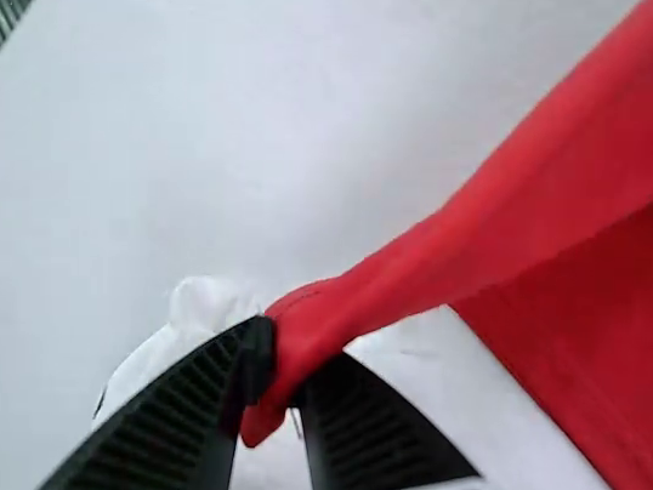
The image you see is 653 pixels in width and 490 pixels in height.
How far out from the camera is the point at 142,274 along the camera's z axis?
0.30 metres

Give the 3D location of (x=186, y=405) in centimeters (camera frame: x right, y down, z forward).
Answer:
(-2.5, 2.9, 9.8)

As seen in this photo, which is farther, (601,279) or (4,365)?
(4,365)

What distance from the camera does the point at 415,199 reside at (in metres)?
0.23

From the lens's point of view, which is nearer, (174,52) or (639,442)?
(639,442)

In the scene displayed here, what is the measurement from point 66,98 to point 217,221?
0.446 feet

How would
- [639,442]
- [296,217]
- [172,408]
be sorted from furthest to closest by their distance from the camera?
[296,217]
[639,442]
[172,408]

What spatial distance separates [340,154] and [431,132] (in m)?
0.04

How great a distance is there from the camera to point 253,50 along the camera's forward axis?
26.4 cm

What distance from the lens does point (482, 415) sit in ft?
0.71

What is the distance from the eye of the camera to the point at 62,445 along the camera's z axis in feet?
1.11

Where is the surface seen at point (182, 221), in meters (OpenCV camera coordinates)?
(-0.076, -0.013, 0.287)

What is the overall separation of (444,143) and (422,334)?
7.8cm

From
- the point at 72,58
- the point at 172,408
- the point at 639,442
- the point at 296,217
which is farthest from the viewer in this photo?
the point at 72,58

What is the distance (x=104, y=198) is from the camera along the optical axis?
31.3cm

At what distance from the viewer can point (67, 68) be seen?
12.78 inches

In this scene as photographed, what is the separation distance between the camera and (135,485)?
8.0cm

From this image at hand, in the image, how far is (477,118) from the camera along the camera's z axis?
0.22 m

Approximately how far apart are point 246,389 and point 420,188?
13.5 cm

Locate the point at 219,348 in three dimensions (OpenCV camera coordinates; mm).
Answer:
(-24, 23, 120)

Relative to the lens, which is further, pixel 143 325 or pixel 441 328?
pixel 143 325

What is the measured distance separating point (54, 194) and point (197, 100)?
123 millimetres

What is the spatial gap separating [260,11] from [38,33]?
166 millimetres
